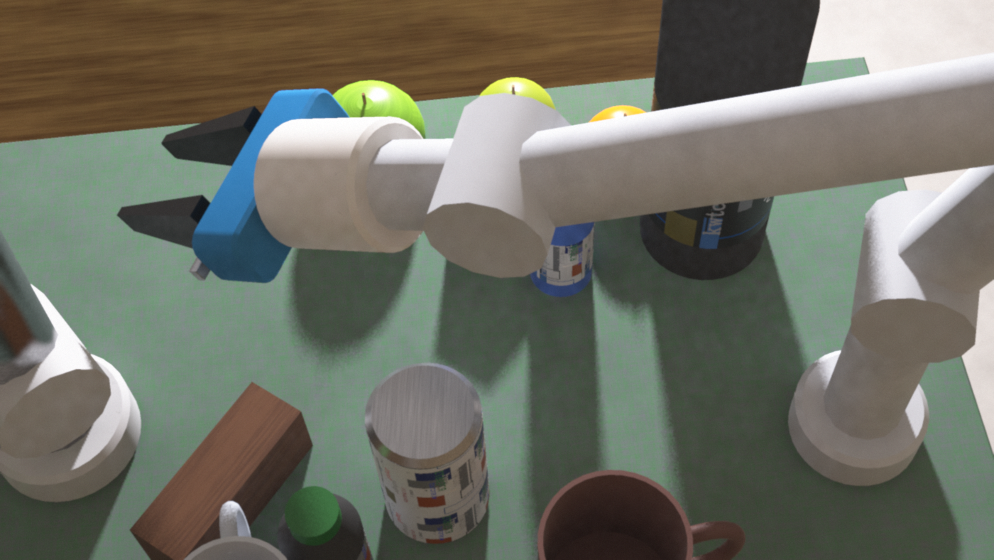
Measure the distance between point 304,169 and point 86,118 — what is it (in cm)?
79.2

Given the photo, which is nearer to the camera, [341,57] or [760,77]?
[760,77]

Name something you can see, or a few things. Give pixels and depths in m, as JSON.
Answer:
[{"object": "block", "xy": [226, 475], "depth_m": 0.814}]

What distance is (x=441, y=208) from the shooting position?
0.65 metres

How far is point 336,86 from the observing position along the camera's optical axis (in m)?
1.42

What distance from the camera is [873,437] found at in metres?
0.83

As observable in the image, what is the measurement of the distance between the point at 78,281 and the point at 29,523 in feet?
0.59

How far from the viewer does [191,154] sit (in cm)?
84.2

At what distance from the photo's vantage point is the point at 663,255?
93.0 centimetres

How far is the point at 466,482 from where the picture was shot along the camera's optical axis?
0.78m

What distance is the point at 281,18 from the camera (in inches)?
52.15

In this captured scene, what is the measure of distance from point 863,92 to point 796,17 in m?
0.16

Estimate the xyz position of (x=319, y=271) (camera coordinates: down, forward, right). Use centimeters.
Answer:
(-0.6, 94.9, -12.5)

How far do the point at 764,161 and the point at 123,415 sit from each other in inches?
18.07

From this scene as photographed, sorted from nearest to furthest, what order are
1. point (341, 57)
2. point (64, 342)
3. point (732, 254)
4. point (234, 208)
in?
point (234, 208) → point (64, 342) → point (732, 254) → point (341, 57)

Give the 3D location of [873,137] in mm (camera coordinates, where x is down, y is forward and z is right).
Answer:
(-62, 582, 163)

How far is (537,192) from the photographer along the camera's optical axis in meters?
0.65

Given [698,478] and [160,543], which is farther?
[698,478]
